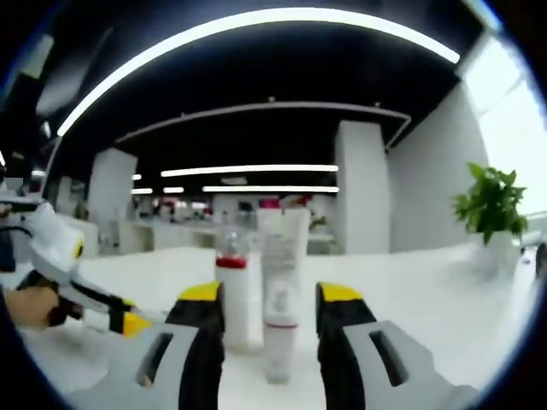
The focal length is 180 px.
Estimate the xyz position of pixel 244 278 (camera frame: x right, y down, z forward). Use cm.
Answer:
(-3.2, 8.6, 19.8)

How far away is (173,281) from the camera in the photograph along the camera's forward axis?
42.1cm

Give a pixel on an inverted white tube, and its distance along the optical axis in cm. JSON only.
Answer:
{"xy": [279, 299], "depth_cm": 14.3}

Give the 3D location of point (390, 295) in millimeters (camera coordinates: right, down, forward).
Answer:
(289, 222, 331)

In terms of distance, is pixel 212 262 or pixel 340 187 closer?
pixel 212 262

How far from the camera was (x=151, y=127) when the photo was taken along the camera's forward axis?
108.47 inches

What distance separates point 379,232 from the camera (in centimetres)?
238.4

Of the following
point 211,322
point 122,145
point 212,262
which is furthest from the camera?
point 122,145

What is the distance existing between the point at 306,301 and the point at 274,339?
0.263m

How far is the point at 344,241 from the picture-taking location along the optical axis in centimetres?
256.4

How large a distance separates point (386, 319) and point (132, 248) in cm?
381.8

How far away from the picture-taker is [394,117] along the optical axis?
2.271 metres

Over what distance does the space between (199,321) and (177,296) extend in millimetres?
358

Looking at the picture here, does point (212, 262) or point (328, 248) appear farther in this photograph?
point (328, 248)

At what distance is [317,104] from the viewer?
232.0 centimetres

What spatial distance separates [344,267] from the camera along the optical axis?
656 mm

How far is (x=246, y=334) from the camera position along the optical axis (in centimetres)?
19.0

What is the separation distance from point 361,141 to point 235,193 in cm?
392.6
